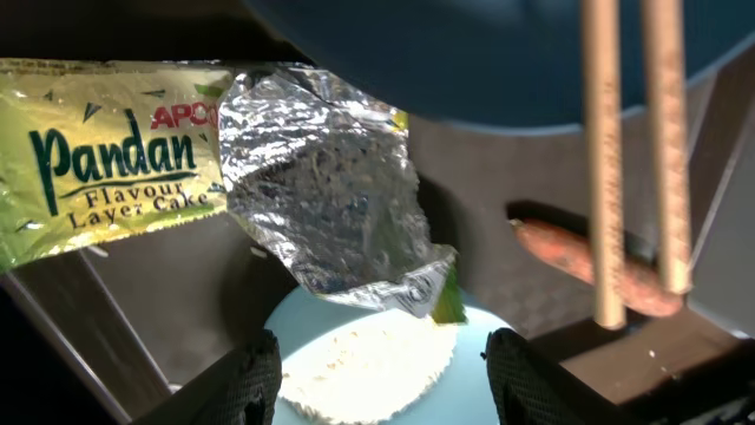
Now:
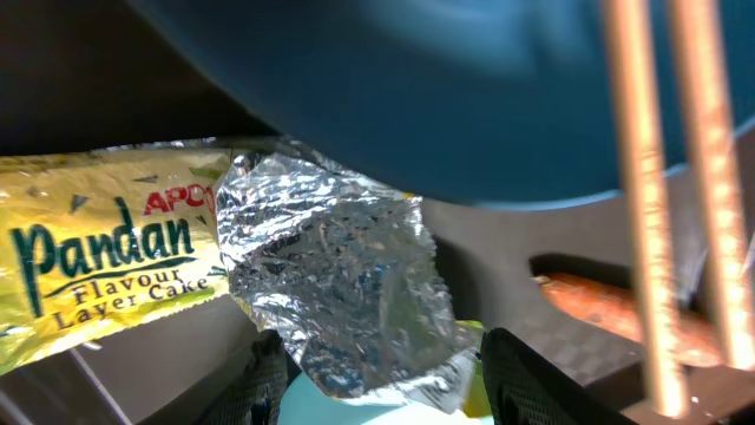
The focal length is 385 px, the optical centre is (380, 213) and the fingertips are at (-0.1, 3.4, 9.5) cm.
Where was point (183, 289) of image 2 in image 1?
[185, 203]
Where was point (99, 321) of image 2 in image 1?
[108, 225]
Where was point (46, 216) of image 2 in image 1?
[62, 122]
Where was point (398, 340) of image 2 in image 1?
[379, 259]
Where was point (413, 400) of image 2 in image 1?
[388, 306]
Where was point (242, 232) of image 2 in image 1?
[240, 155]
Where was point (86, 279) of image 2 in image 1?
[97, 185]
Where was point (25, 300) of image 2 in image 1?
[42, 198]
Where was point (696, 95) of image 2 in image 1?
[655, 37]
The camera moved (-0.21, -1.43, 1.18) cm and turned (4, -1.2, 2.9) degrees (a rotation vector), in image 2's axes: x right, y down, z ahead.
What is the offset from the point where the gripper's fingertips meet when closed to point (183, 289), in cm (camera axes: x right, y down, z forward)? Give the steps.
Match in image 1: (185, 203)
Lens distortion: small
With the camera's turn undone = (185, 203) rotated by (-4, 1.2, -2.9) degrees = (195, 239)
Shift in y = 239 - 289 = -50 px
Pixels from centre = 239 - 213 = 26 px
Depth = (focal length * move down - pixels from centre * move ahead) / shift = (385 * (-1.43) - 26 * 1.18) / (-50) = (-550.55 - 30.68) / (-50) = -581.23 / (-50) = 11.6 cm
Right of the camera = (x - centre x) * depth / focal length = (183 - 380) * 11.6 / 385 = -5.9 cm
Down from the camera = (y - centre y) * depth / focal length = (289 - 213) * 11.6 / 385 = 2.3 cm
From the fingertips = (right, down, depth) - fingertips = (-5.9, 2.3, 11.6) - (-0.1, 3.4, 9.5) = (-5.8, -1.1, 2.1) cm
Would closing now pinch that exact spot? no
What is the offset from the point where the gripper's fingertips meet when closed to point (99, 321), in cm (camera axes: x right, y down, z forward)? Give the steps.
Match in image 1: (108, 225)
Lens distortion: small
With the camera's turn undone = (108, 225) rotated by (-4, 1.2, -2.9) degrees = (120, 265)
Shift in y = 265 - 321 = -56 px
Pixels from centre = 265 - 213 = 52 px
Depth = (focal length * move down - pixels from centre * move ahead) / shift = (385 * (-1.43) - 52 * 1.18) / (-56) = (-550.55 - 61.36) / (-56) = -611.91 / (-56) = 10.9 cm
Right of the camera: about -8.1 cm
Down from the camera: about 3.1 cm
From the fingertips = (right, down, depth) - fingertips = (-8.1, 3.1, 10.9) - (-0.1, 3.4, 9.5) = (-8.0, -0.3, 1.4) cm
Would closing now pinch that exact spot? no
